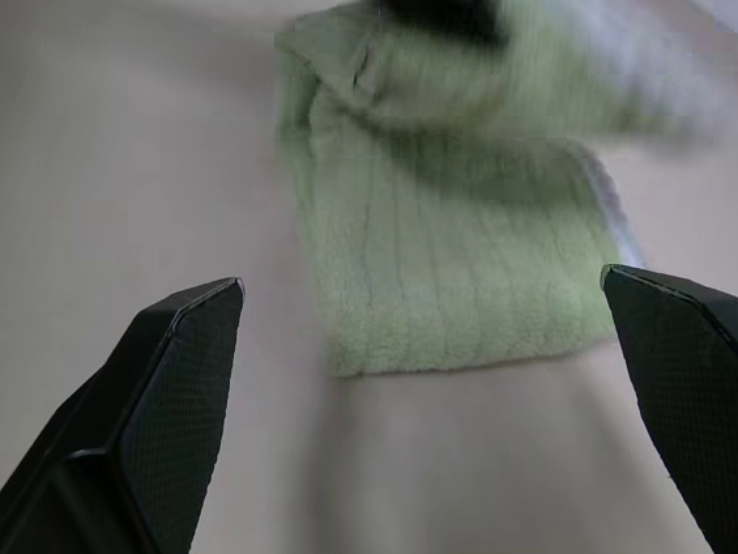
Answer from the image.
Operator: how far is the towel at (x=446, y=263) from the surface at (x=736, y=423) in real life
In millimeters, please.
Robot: 122
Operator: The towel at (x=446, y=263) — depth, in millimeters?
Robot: 183
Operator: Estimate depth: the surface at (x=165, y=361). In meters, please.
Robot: 0.067
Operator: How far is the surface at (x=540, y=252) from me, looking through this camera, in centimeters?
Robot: 19.8
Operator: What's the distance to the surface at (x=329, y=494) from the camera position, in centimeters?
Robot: 13.7
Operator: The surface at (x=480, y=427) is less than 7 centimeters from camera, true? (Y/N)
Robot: N
